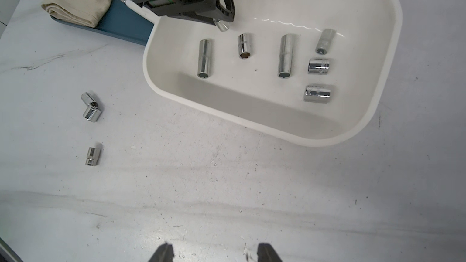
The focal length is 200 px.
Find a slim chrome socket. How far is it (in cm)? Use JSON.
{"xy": [288, 39], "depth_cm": 26.0}
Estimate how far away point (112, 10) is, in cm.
37.2
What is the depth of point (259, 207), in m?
0.24
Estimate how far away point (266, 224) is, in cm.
23.5
